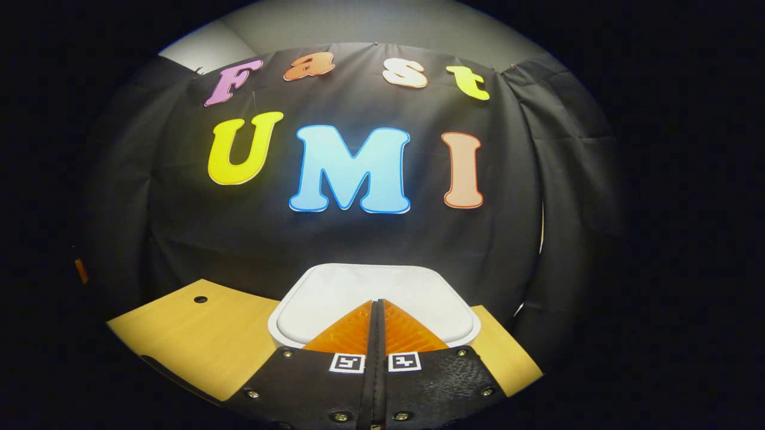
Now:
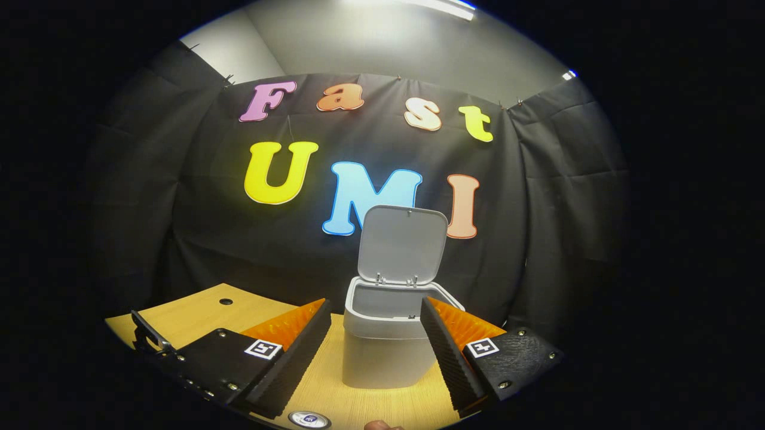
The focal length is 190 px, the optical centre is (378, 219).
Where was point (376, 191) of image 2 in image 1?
[352, 154]
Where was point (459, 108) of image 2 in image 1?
[447, 68]
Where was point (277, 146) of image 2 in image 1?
[240, 121]
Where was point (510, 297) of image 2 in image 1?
[525, 278]
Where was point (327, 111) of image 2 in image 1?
[295, 80]
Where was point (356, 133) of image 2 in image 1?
[327, 96]
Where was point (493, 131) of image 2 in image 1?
[488, 91]
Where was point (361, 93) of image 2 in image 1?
[333, 59]
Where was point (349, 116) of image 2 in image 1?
[319, 81]
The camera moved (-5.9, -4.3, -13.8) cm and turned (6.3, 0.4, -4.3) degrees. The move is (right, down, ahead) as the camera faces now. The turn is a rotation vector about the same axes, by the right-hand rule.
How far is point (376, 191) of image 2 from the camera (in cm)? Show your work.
In image 1: (352, 154)
Lens distortion: too large to triangulate
Depth ~ 68.4 cm
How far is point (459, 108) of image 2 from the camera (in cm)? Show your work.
In image 1: (447, 68)
Lens distortion: too large to triangulate
Depth ~ 77.8 cm
